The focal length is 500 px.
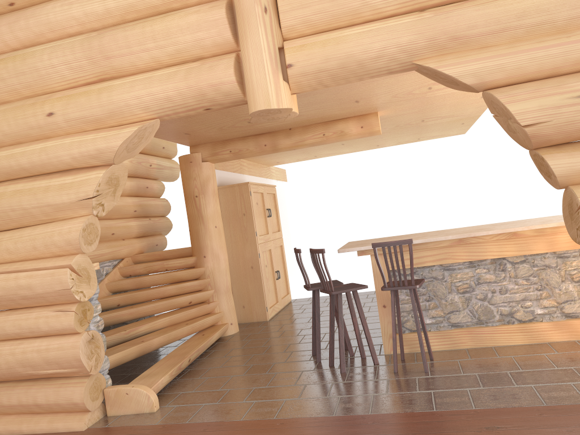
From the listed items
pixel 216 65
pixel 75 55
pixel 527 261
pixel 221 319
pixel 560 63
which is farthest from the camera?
pixel 221 319

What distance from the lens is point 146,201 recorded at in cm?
869

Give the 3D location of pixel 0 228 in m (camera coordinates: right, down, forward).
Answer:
(-2.91, 0.11, 5.04)

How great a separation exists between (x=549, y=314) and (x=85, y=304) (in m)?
4.78

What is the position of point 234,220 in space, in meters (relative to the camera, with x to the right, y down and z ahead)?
(-0.96, 0.04, 8.69)

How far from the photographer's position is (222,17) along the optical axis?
4267 mm

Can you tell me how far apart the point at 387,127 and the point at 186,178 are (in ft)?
11.8

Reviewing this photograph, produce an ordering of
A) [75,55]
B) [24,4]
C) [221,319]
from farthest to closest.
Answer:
1. [221,319]
2. [24,4]
3. [75,55]

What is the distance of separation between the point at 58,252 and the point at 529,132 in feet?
14.0

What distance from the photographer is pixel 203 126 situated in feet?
21.5

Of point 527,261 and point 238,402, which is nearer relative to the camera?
point 238,402

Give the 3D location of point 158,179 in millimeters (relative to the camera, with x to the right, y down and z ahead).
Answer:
(-2466, -716, 9406)

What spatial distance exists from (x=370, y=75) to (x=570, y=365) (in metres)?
3.17

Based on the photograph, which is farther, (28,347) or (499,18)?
(28,347)

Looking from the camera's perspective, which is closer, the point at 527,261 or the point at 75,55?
the point at 75,55

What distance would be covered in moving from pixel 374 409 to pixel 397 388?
50cm

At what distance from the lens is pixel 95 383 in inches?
191

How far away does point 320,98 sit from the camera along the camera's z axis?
5934mm

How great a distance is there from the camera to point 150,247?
8.61 meters

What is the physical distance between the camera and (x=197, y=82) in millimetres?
4333

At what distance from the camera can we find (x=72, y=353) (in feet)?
15.2

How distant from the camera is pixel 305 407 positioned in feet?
14.6

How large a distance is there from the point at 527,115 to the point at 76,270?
13.5 feet
